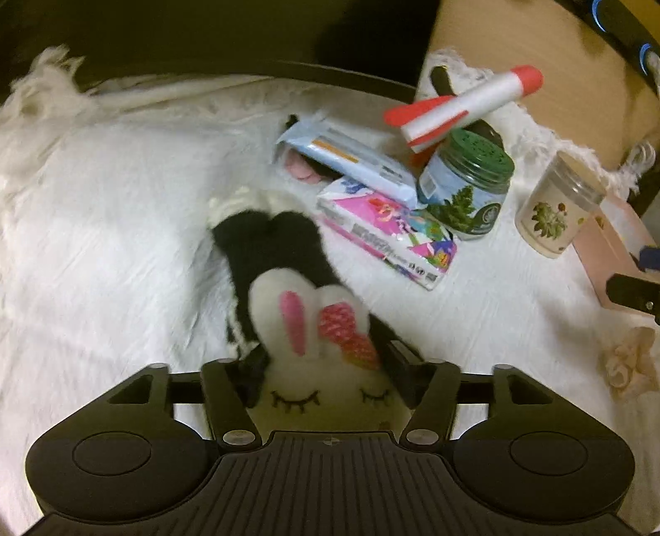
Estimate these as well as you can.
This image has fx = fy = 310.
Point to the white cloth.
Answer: [101, 247]
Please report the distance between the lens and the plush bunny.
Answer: 5.0 inches
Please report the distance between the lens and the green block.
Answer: Not in view
